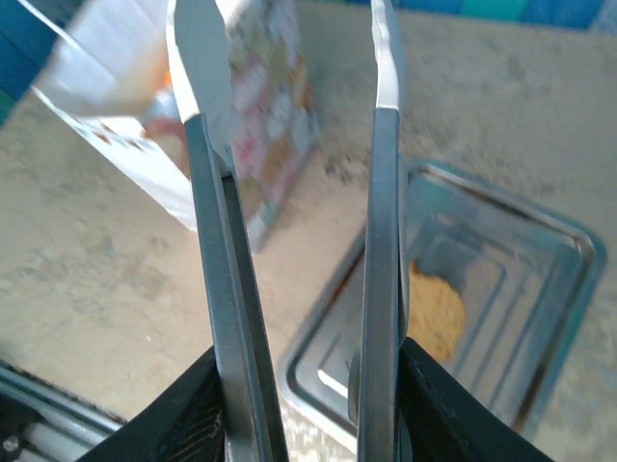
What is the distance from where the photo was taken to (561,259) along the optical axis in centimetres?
43.9

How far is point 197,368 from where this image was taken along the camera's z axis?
2.99 inches

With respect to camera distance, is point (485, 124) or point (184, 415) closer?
point (184, 415)

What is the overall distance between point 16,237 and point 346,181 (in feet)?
1.652

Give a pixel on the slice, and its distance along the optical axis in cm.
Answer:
(434,312), 41.5 cm

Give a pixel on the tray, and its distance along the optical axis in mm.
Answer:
[521,290], 434 mm

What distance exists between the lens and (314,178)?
0.529 meters

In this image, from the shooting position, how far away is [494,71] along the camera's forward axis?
0.551 m

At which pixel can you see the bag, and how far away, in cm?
[261,87], 34.7 cm

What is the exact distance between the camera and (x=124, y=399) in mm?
455

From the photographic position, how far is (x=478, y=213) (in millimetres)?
475

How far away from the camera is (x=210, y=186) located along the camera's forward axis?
9.3 cm

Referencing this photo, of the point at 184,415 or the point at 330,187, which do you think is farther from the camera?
the point at 330,187

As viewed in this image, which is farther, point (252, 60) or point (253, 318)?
point (252, 60)

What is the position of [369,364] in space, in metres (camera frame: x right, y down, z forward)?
(0.013, 0.028, 0.078)

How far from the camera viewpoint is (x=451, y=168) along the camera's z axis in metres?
0.503

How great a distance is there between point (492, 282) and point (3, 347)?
0.638m

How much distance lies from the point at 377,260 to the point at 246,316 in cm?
3.2

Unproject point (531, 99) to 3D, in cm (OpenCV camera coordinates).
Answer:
(31.3, -18.1, 52.4)

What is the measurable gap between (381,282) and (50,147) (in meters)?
0.717
